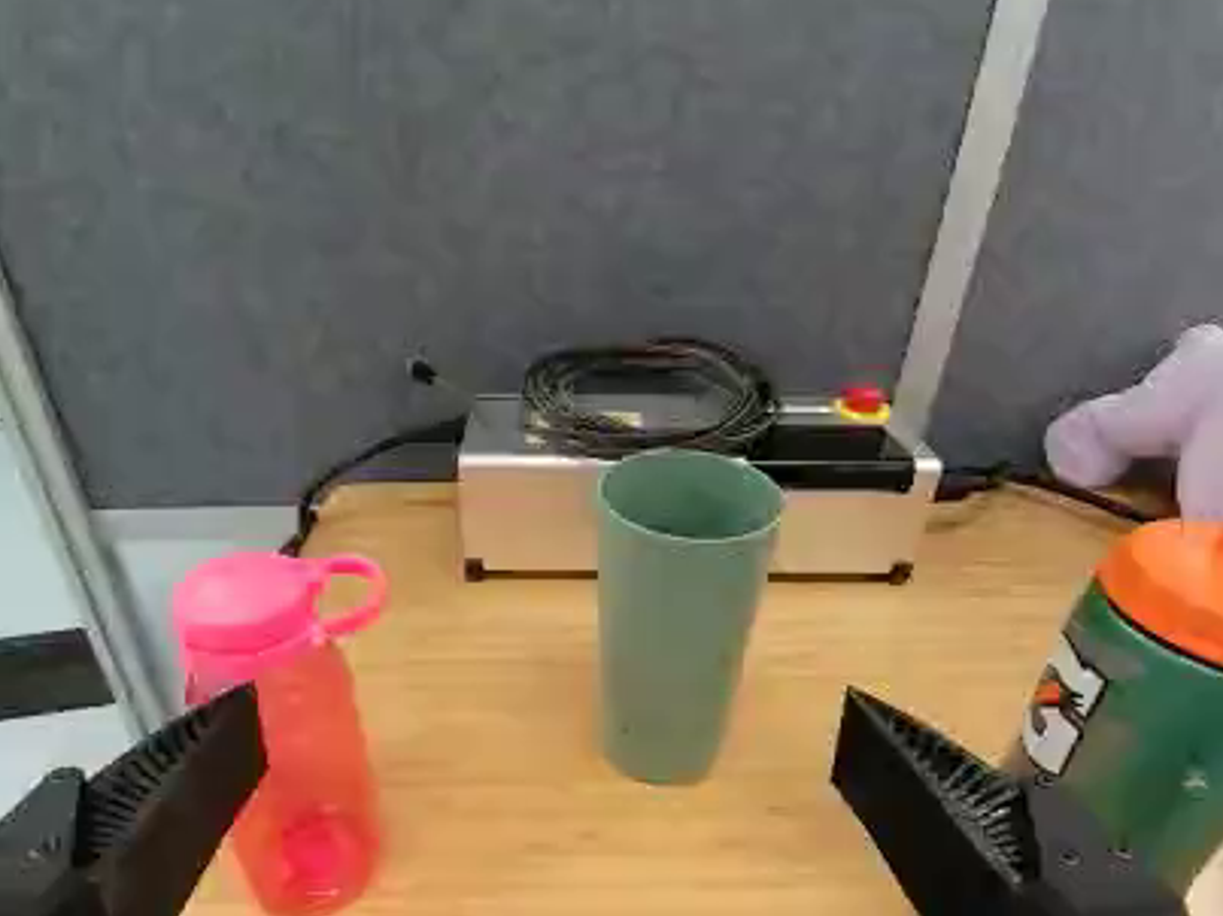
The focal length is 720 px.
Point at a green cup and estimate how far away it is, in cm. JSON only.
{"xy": [690, 517], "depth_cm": 38.6}
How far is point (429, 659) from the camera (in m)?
0.475
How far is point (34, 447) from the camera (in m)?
0.668
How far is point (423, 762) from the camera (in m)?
0.404
